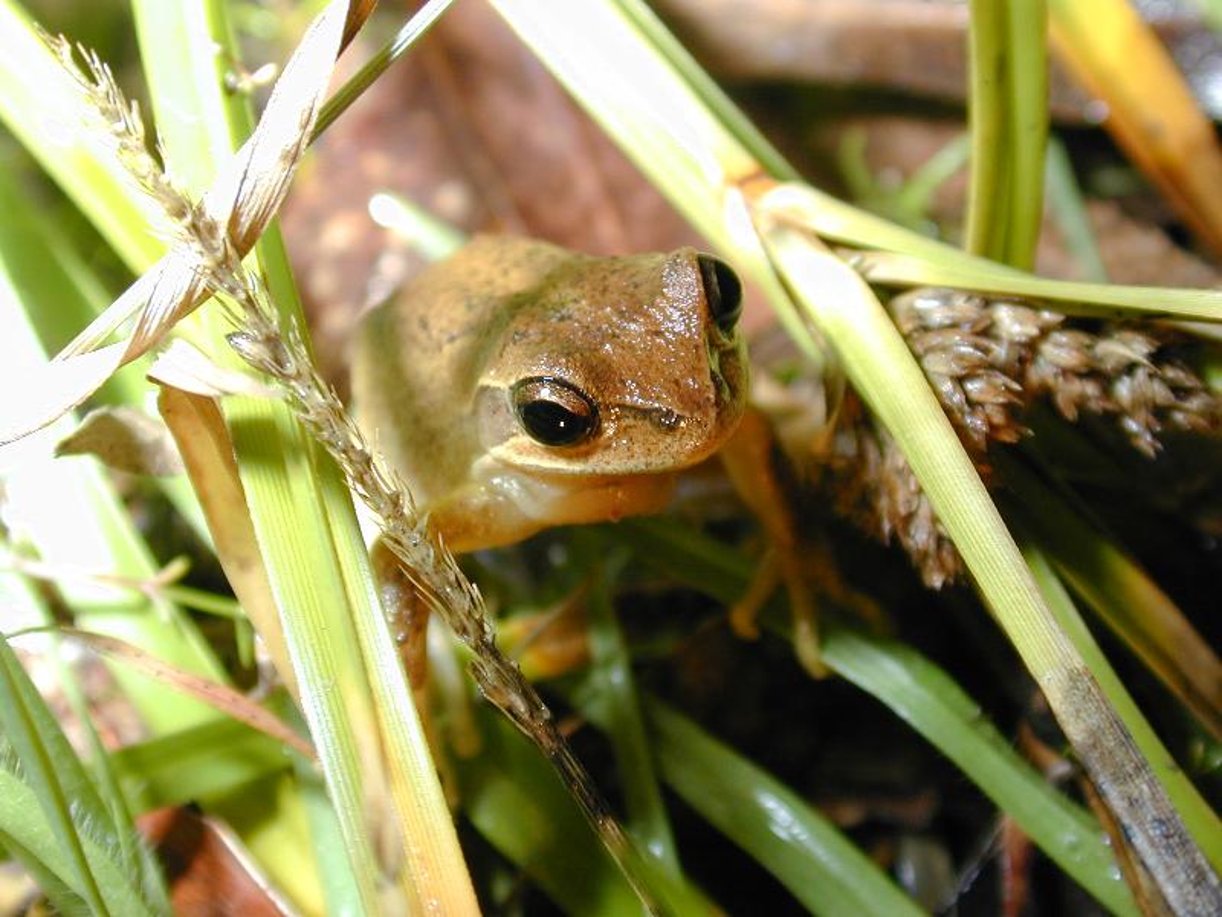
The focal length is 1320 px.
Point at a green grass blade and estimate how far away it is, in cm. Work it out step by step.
Position in the image: (627, 720)
Endpoints: (596, 567), (675, 876)
Apparent size = √((675 - 596)² + (876 - 567)²) = 319 px
Physical size ≈ 1.7 cm
Depth = focal length · physical size / apparent size = 1320 · 1.7 / 319 = 7.0 cm
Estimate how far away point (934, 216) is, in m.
0.107
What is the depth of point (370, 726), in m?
0.054
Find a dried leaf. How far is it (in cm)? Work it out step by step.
Position in the image: (225, 512)
Endpoints: (179, 390), (295, 696)
Apparent size = √((295 - 179)² + (696 - 390)²) = 327 px
Physical size ≈ 1.5 cm
Depth = focal length · physical size / apparent size = 1320 · 1.5 / 327 = 6.1 cm
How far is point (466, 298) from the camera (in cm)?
7.8
